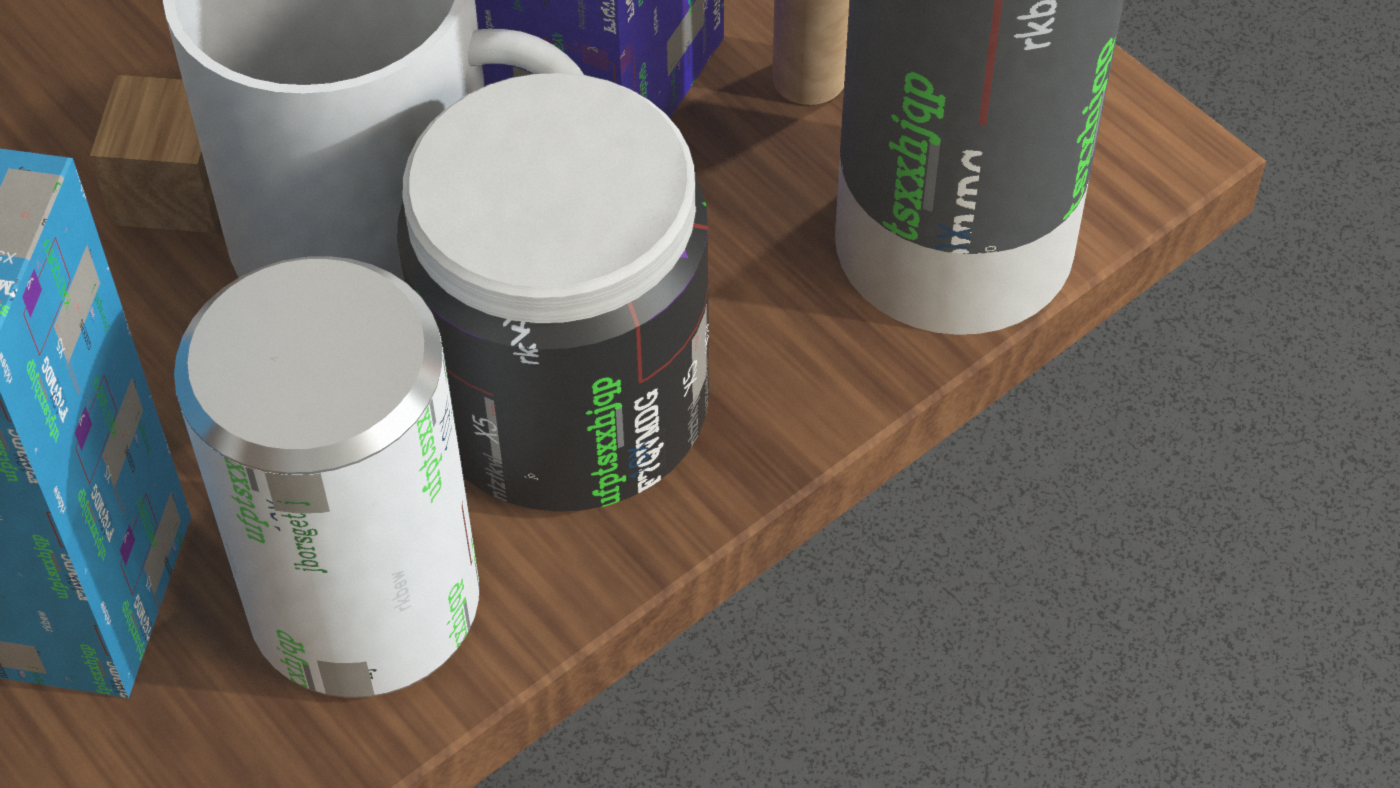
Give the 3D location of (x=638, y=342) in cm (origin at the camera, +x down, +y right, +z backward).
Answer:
(-1.4, -1.6, -65.3)

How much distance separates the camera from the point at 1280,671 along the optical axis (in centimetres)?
137.6

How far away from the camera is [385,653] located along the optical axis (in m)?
0.66

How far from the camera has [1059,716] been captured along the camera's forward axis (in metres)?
1.36

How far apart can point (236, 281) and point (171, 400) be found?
13.7 centimetres

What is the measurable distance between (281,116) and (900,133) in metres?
0.17

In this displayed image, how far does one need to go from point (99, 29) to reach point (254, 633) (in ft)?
0.84

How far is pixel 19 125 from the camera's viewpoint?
80.3 cm

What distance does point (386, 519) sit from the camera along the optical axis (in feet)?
2.00

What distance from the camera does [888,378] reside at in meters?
0.74

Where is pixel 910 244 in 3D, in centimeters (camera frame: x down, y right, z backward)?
(-4.4, 6.2, -72.3)

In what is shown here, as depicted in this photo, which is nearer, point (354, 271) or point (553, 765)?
point (354, 271)

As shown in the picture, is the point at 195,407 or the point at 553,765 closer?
the point at 195,407

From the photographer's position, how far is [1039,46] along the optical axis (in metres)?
0.65

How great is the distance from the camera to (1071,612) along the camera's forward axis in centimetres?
139.9

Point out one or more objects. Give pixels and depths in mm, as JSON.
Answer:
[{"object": "can", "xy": [333, 471], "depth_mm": 584}, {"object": "cube", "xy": [152, 158], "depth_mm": 750}]

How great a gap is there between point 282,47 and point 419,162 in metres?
0.13
